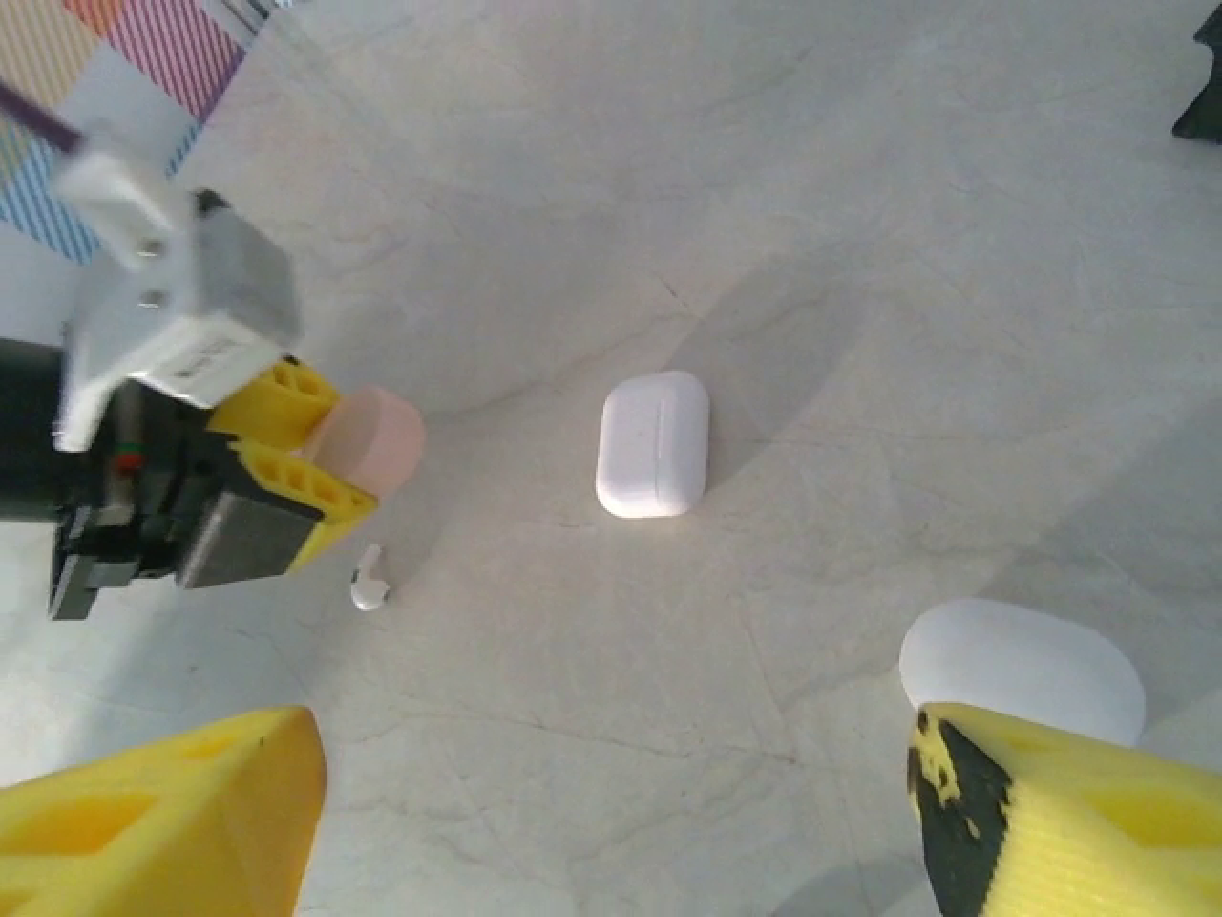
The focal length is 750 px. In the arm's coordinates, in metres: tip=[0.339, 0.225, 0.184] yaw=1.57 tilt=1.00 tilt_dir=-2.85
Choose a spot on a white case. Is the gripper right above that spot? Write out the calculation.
White case: pixel (653, 444)
Spot straight below the gripper: (846, 802)
Offset right in the image ≈ -0.049 m
Offset up in the image ≈ 0.125 m
Image right, in the arm's axes = (cos(yaw), sin(yaw)) = (cos(1.57), sin(1.57)) = (0.001, 1.000)
Image up, in the arm's axes = (-sin(yaw), cos(yaw)) = (-1.000, 0.001)
Move = offset right × image right + offset up × image up = -0.049 × (0.001, 1.000) + 0.125 × (-1.000, 0.001) = (-0.125, -0.049) m
Target = tip + move = (0.339, 0.225) + (-0.125, -0.049) = (0.214, 0.176) m
Distance to move = √((-0.125)² + (-0.049)²) = 0.134 m
Lined up (within 0.02 m)? 0.134 ≥ 0.02, so no
